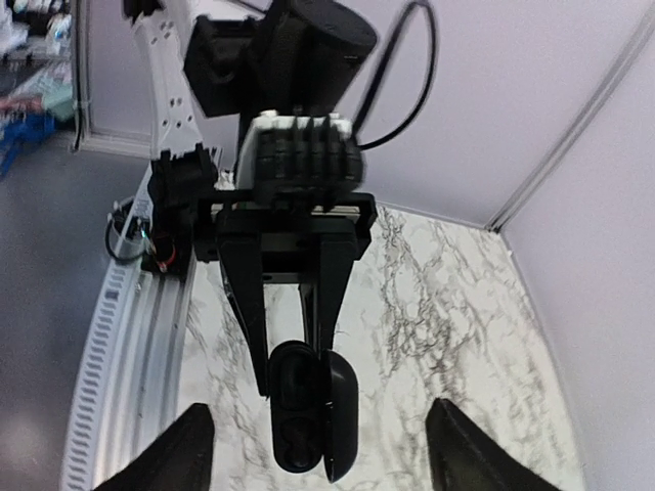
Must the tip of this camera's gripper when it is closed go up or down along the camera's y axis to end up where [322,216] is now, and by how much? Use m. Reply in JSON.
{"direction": "up", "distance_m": 0.066}

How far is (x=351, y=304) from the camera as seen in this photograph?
54.5 cm

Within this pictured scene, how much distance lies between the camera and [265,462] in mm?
353

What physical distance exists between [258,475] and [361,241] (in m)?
0.31

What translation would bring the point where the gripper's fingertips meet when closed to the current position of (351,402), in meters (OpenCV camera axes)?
(0.013, 0.015, 0.043)

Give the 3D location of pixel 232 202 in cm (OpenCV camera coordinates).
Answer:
(-4.3, -2.1, 17.4)

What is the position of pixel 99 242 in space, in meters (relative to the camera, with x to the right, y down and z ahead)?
(-0.328, 0.000, 0.460)

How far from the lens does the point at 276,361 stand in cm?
15.1

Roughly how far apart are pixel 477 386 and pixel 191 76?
587mm

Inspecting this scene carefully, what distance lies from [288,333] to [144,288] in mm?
209

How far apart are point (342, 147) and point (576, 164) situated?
81.9 centimetres

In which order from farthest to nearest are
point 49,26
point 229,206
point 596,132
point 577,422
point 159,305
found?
point 49,26 > point 596,132 > point 577,422 > point 159,305 > point 229,206

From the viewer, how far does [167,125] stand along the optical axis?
15.26 inches

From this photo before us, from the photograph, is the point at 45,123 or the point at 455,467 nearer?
the point at 455,467

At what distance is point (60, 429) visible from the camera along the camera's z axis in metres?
0.29

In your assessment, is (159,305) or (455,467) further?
(159,305)

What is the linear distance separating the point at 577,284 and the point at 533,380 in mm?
233

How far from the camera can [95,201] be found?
19.74 inches

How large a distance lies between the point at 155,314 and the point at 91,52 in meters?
0.47

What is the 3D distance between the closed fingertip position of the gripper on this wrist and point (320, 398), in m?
0.05

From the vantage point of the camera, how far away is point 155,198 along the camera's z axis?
0.42 m

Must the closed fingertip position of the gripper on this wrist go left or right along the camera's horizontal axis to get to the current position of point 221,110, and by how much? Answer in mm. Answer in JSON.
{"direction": "left", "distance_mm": 73}

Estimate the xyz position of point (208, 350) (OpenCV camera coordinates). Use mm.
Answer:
(-141, 137, 422)

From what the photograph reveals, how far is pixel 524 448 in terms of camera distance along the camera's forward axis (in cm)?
45.8

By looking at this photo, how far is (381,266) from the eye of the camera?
62.0cm

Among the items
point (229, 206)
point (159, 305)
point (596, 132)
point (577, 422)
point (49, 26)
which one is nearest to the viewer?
point (229, 206)
